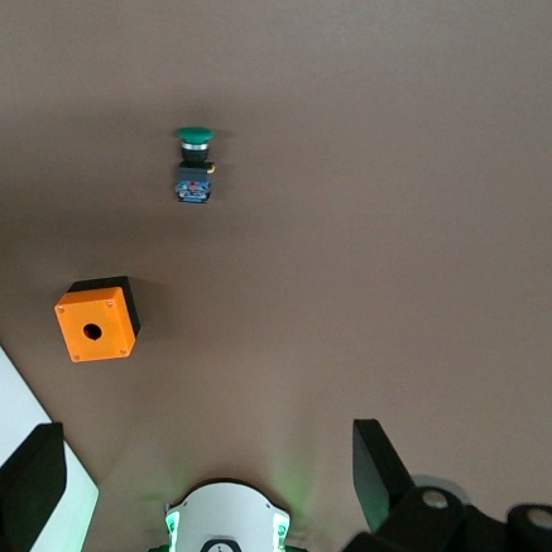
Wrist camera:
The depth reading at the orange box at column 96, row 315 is 56 cm.
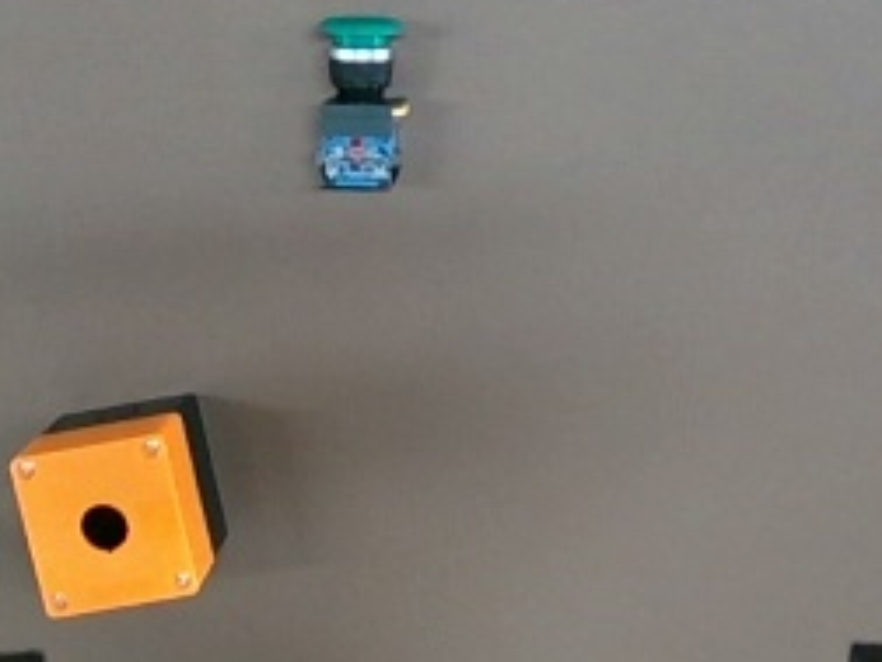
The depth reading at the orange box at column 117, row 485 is 61 cm.
